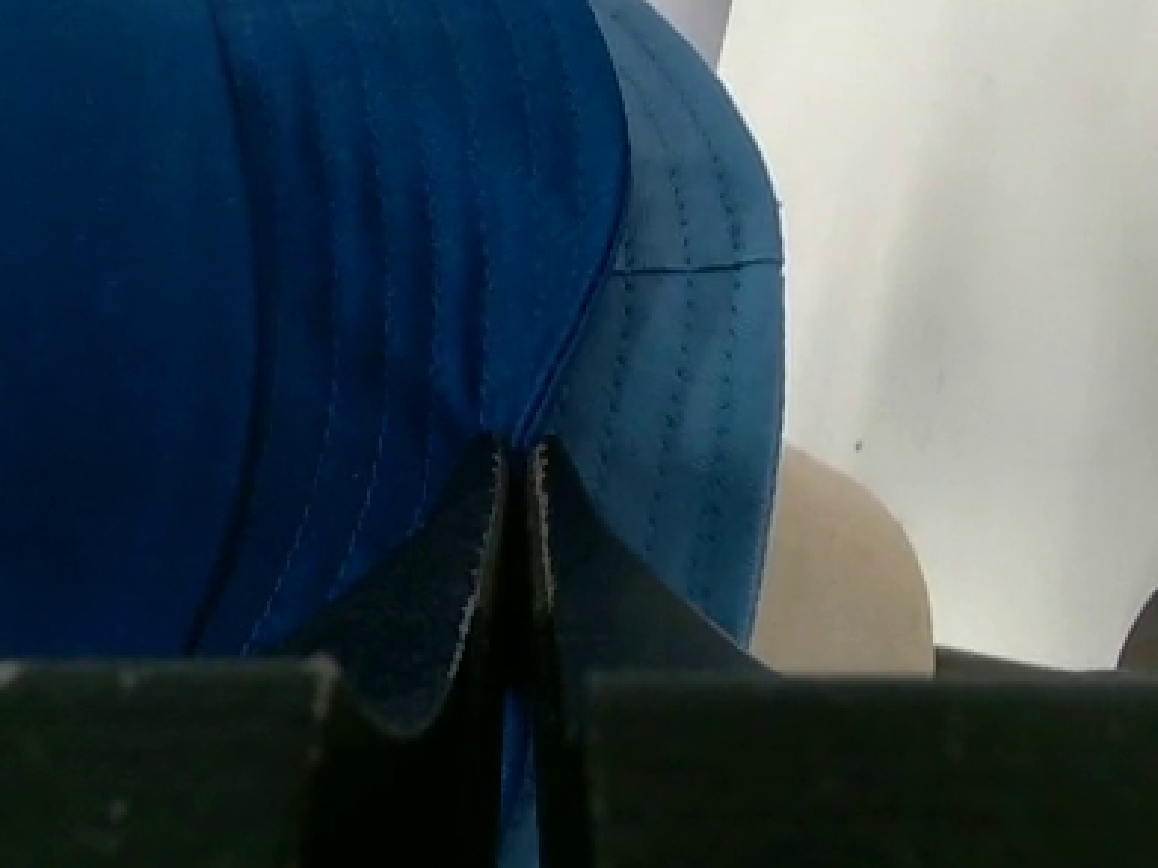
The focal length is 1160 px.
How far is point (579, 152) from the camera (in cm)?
16.1
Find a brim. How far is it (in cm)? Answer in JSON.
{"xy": [422, 78], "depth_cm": 16.8}
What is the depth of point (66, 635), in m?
0.148
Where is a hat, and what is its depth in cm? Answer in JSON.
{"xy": [39, 315], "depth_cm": 14.9}
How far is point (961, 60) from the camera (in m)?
0.602
